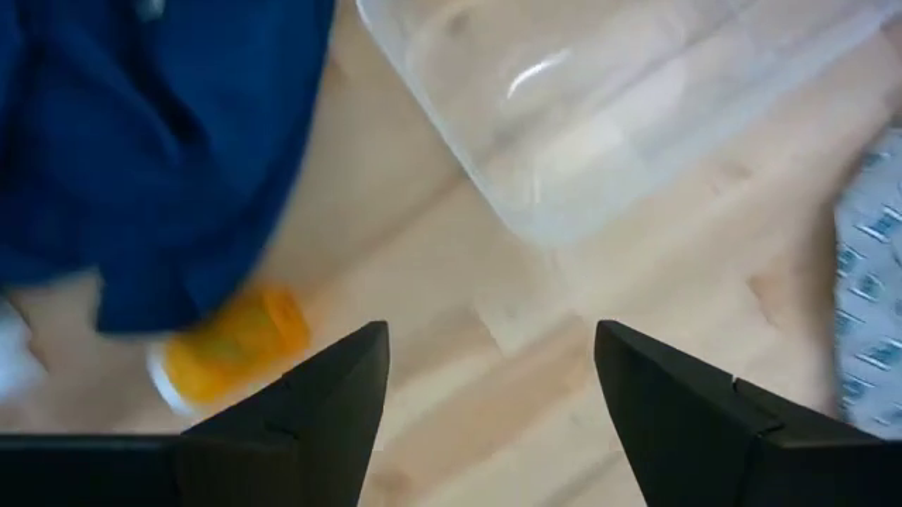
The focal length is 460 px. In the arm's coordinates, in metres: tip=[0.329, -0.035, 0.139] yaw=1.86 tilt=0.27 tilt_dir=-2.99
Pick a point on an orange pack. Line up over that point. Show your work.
Orange pack: at (233, 345)
Spot straight below the gripper: (463, 268)
Error right in the image ≈ -0.120 m
Error up in the image ≈ -0.036 m
Image right, in the arm's axes = (cos(yaw), sin(yaw)) = (cos(1.86), sin(1.86)) = (-0.285, 0.958)
Image up, in the arm's axes = (-sin(yaw), cos(yaw)) = (-0.958, -0.285)
Move = error right × image right + error up × image up = -0.120 × (-0.285, 0.958) + (-0.036) × (-0.958, -0.285) = (0.069, -0.105) m
New position = tip + move = (0.329, -0.035) + (0.069, -0.105) = (0.398, -0.140) m
Length of the move = √(0.069² + (-0.105)²) = 0.126 m
Lined up to begin with (within 0.02 m)? 0.126 ≥ 0.02, so no
